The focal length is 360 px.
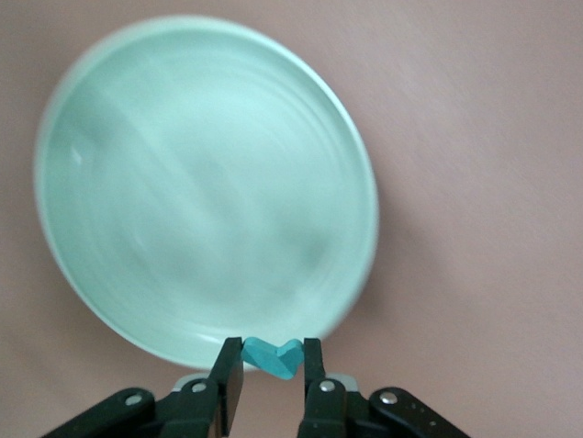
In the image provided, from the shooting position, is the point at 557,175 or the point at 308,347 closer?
the point at 308,347

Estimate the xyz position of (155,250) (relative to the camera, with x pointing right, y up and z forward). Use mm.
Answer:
(-89, -20, 232)

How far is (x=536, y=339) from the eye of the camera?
0.694 feet

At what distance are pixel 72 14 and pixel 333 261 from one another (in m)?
0.211

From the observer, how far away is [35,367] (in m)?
0.281

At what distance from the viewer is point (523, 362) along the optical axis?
0.216 meters

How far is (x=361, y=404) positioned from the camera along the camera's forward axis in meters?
0.113

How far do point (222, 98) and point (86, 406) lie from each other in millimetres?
264

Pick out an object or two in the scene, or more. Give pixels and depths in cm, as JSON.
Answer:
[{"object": "green plate", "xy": [182, 183], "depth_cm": 21.8}]

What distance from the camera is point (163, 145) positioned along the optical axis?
214 millimetres

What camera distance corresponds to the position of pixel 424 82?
0.188 metres

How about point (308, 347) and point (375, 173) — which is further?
point (375, 173)

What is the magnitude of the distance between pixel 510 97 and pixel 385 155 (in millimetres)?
69

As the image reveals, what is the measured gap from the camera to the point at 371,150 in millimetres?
201

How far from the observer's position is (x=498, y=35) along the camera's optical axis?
6.99 inches

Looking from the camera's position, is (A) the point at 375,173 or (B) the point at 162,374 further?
(B) the point at 162,374

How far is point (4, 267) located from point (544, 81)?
1.204 ft

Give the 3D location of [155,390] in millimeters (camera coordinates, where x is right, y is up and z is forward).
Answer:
(-103, -130, 267)
